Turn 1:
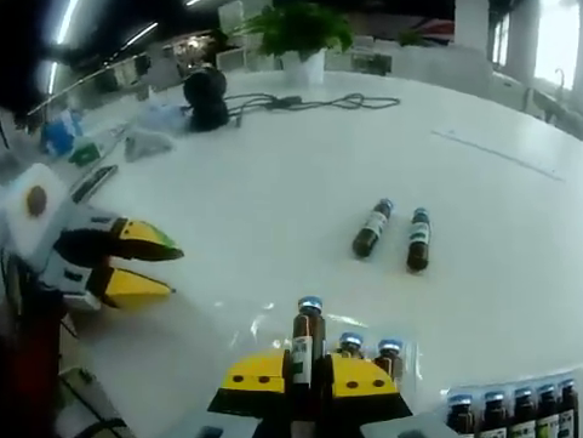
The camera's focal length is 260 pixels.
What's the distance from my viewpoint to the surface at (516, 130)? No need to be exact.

around 446 millimetres

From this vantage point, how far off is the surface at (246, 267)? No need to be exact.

around 215 millimetres

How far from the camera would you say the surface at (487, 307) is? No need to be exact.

around 149 millimetres

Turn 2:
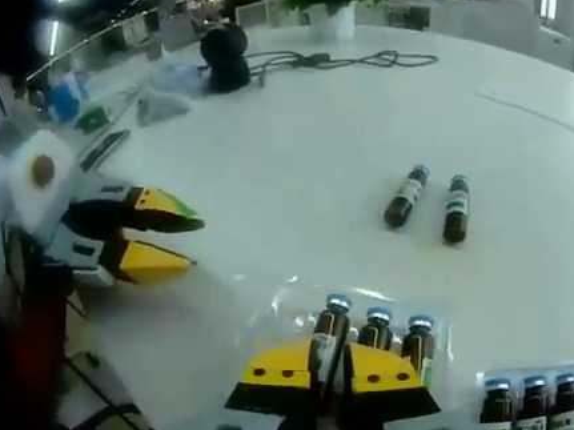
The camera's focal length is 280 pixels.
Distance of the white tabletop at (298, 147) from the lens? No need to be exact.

around 315 millimetres

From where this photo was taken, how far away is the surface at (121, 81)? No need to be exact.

around 960 millimetres

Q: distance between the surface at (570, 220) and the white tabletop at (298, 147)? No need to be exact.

around 302 millimetres

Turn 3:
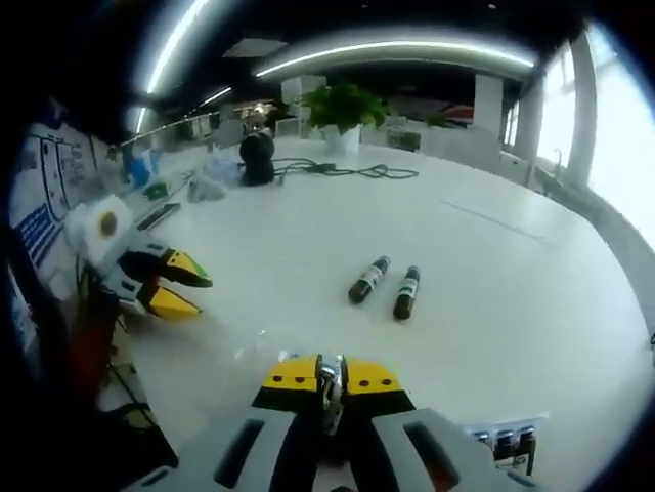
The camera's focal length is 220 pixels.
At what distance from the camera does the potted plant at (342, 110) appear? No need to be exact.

around 679 millimetres

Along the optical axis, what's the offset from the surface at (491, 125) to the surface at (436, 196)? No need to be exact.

around -2540 millimetres

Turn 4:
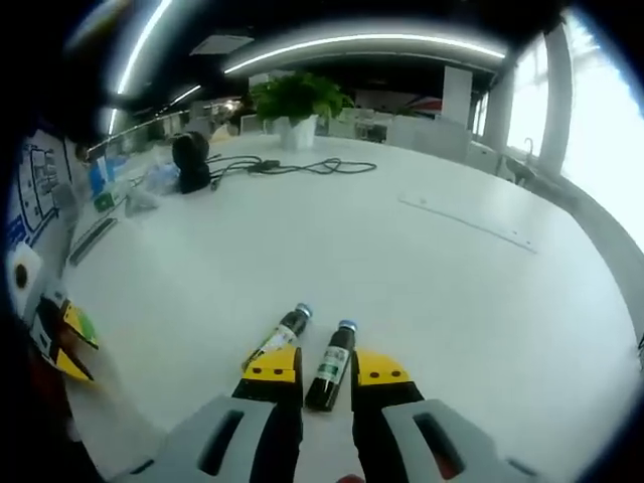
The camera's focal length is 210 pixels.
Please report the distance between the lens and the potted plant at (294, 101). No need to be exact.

around 574 millimetres

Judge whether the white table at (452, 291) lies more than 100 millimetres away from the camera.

yes

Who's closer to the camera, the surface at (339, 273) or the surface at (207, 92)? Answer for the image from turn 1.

the surface at (339, 273)

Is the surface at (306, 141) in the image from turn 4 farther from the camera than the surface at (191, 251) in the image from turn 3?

yes

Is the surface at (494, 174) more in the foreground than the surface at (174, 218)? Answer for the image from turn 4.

no

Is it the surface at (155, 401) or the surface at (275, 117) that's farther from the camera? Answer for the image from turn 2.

the surface at (275, 117)

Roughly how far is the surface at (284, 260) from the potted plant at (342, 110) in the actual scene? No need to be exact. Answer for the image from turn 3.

around 673 millimetres

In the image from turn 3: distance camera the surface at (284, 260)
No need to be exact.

around 271 millimetres

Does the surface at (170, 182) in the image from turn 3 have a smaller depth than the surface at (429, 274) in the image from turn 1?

no

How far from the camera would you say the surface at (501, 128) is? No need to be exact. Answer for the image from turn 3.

around 2878 millimetres

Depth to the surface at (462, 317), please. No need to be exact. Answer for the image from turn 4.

around 165 millimetres

